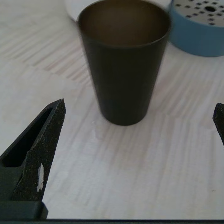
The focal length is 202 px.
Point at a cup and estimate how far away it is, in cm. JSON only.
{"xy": [123, 61], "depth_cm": 16.5}
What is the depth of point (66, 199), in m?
0.199
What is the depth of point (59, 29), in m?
0.395
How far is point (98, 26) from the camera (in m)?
0.195
